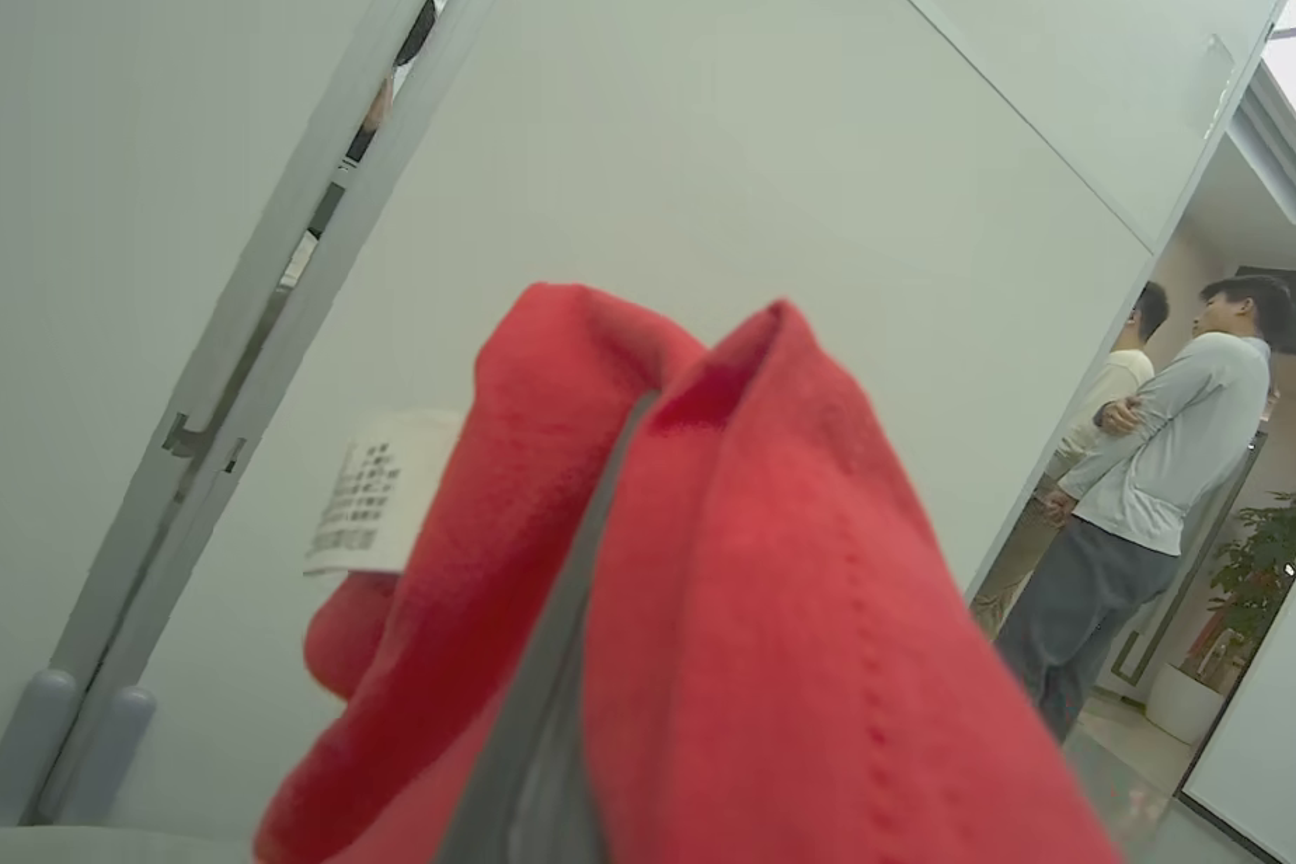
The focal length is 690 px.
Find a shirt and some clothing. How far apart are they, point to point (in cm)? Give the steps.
Shirt: at (1139, 480), depth ≈ 176.7 cm
Clothing: at (1101, 574), depth ≈ 177.8 cm
Difference across the image ≈ 26.6 cm
Depth difference = 177.8 − 176.7 = 1.1 cm
Distance = √(difference across the image² + depth difference²) = √(26.6² + 1.1²) = 26.6 cm
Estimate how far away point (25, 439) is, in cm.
56.0
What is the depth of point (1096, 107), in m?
0.976
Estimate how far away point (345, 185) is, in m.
0.621
